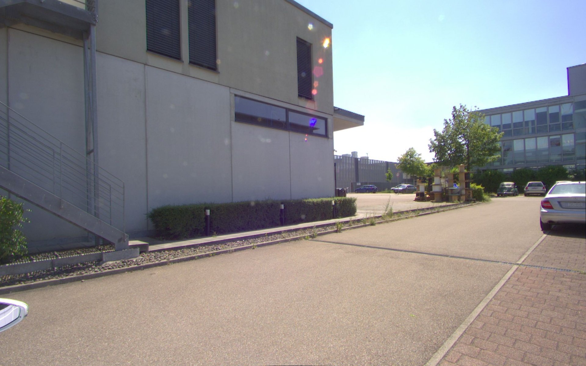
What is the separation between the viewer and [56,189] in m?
6.23

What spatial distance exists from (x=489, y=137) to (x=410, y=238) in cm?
3190

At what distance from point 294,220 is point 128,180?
5608 millimetres

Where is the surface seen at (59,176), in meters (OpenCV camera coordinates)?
(-4.99, -0.25, 6.38)

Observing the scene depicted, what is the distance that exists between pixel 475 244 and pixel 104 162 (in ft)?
32.0

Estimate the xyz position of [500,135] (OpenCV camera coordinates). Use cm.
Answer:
(2333, -576, 3382)

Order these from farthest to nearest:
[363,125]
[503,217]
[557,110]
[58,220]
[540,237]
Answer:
[557,110]
[363,125]
[503,217]
[540,237]
[58,220]

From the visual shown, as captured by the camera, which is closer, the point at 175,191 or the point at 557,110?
the point at 175,191

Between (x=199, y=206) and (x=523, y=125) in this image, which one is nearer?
(x=199, y=206)

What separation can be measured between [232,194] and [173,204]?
7.00 feet

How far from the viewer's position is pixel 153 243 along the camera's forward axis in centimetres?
736

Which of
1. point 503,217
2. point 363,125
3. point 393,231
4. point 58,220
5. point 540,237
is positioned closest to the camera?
point 58,220

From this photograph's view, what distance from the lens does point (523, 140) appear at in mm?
38994

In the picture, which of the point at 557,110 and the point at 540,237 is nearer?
the point at 540,237

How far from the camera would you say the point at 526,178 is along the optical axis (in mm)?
35883

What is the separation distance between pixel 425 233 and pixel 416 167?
3836 centimetres

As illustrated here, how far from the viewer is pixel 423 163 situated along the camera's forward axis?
45.5m

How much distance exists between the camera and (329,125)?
14688mm

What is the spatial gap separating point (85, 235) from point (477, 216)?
15.8 metres

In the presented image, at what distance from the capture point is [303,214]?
11.4 metres

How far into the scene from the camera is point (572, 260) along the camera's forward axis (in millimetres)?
5606

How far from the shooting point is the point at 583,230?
914 cm

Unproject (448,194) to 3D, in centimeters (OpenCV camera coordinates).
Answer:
(1309, 47, 2531)
